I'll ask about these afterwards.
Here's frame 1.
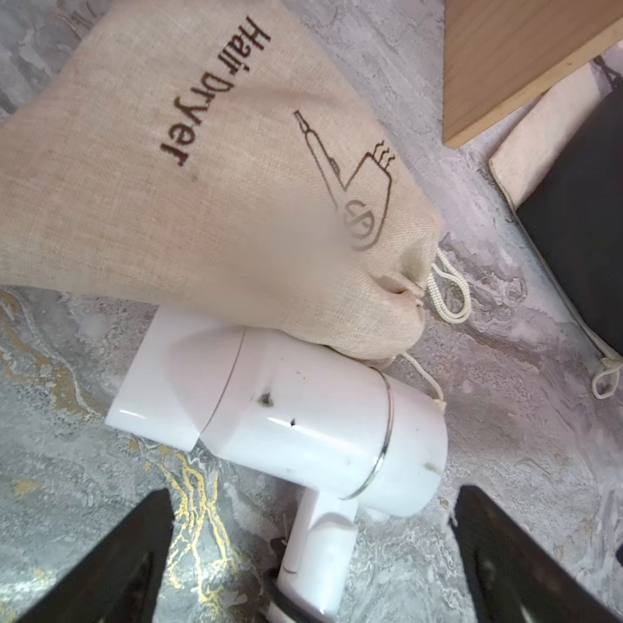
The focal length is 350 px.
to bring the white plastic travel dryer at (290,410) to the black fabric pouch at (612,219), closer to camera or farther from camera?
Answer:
farther
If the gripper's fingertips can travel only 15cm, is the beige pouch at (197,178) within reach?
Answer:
yes
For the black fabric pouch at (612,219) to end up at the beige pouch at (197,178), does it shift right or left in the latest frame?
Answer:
left
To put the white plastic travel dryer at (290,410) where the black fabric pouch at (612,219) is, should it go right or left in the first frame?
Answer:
right
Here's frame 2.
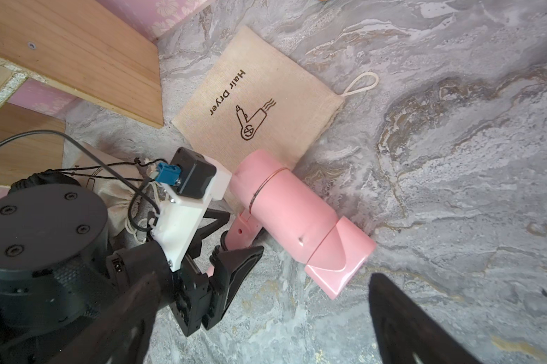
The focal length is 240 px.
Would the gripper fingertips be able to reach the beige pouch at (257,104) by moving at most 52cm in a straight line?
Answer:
yes
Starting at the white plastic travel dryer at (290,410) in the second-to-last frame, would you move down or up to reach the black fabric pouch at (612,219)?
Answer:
up
